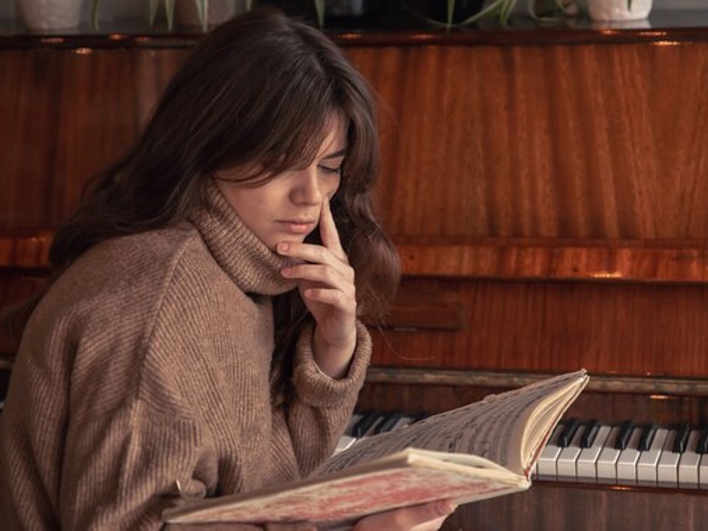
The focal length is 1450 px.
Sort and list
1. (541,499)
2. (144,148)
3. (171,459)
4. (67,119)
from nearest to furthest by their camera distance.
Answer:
1. (171,459)
2. (144,148)
3. (541,499)
4. (67,119)

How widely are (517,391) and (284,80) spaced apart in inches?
20.1

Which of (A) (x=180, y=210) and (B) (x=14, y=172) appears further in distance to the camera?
(B) (x=14, y=172)

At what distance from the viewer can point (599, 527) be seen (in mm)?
2356

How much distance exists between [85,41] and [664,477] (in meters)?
1.35

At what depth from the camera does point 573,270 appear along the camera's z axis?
2.61 metres

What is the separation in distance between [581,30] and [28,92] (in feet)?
3.54

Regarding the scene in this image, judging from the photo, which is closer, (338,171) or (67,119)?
(338,171)

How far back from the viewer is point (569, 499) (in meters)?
2.35

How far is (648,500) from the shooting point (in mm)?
2317

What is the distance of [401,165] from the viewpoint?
2740 mm

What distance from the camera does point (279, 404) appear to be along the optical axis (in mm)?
2189

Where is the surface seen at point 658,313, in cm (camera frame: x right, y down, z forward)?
(55, 9, 260)

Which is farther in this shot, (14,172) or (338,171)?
(14,172)

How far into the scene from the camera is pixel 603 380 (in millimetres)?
2585

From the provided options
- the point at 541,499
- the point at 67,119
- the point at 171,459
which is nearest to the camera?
the point at 171,459

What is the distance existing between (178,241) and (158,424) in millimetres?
279

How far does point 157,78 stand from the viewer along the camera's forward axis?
2798mm

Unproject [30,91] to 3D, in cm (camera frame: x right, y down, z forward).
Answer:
(-64, -34, 285)

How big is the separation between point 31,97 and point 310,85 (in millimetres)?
1126

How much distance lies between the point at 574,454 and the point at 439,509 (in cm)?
76

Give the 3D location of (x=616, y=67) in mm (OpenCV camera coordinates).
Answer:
(472, -355, 2606)

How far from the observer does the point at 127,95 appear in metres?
2.80
